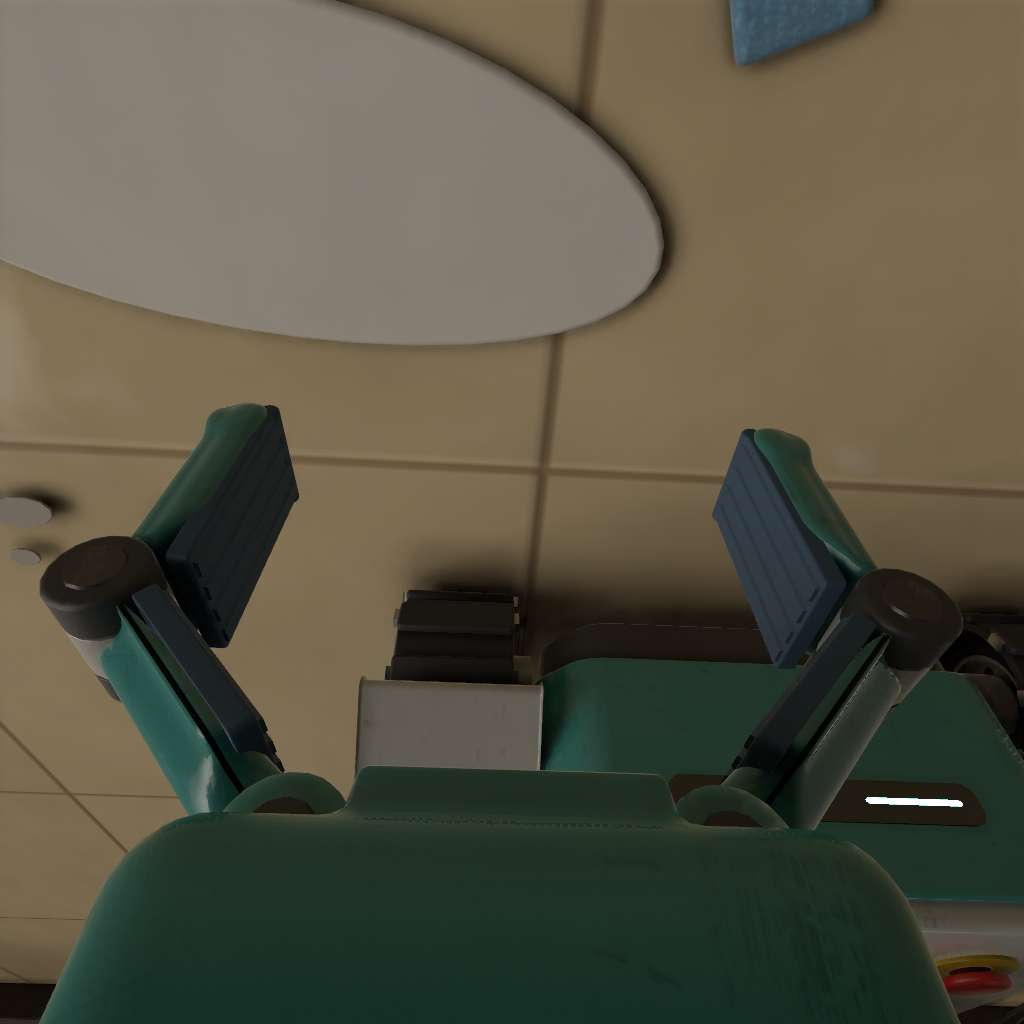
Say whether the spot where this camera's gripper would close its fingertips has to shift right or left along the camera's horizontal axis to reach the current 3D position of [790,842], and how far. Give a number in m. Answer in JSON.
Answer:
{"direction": "right", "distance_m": 0.025}

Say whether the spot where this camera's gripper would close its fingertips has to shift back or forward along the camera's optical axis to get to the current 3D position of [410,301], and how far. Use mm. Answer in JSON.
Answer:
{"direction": "forward", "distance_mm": 164}

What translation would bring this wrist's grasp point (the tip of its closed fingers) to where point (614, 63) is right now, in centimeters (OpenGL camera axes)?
(4.1, 16.7, -10.7)

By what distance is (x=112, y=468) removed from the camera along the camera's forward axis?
15.03 inches

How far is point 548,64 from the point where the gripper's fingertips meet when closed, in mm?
199

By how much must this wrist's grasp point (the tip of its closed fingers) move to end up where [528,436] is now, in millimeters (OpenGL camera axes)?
(10, 33, -227)

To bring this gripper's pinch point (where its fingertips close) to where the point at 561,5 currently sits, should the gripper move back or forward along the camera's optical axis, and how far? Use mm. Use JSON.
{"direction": "forward", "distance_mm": 95}

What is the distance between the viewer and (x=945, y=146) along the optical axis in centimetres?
26.1

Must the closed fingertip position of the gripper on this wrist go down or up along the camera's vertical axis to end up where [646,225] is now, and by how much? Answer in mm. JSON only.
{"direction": "up", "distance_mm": 118}

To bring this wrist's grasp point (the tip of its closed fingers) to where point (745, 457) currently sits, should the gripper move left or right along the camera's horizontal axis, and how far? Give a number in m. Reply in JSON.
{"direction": "right", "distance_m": 0.048}

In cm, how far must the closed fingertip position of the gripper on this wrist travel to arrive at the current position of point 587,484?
25.6

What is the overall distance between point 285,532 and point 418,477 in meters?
0.108

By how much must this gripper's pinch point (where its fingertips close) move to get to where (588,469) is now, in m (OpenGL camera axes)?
(0.048, 0.015, -0.243)

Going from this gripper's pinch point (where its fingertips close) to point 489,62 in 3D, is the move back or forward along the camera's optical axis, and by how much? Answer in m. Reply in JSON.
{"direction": "forward", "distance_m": 0.103}

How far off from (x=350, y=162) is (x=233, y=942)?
284mm

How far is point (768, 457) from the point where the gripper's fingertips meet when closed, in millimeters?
53

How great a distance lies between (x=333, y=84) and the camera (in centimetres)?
24.2

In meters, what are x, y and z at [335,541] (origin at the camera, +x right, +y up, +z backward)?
(-0.122, -0.020, -0.423)

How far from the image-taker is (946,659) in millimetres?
491

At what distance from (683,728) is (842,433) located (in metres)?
0.195
